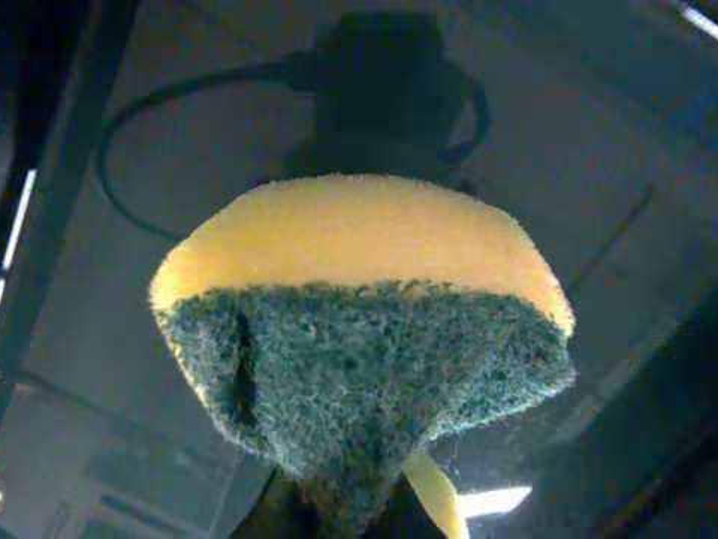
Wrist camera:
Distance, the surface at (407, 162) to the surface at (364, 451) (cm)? 6.2 centimeters
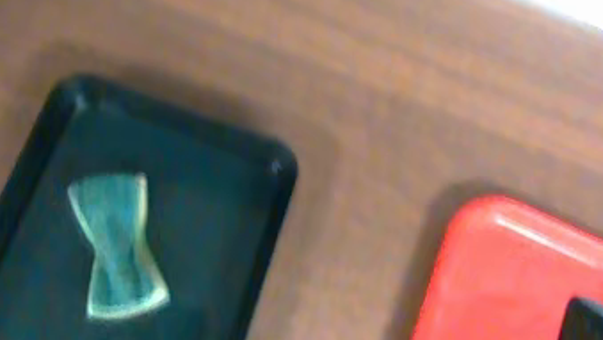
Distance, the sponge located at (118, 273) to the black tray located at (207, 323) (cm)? 7.5 centimeters
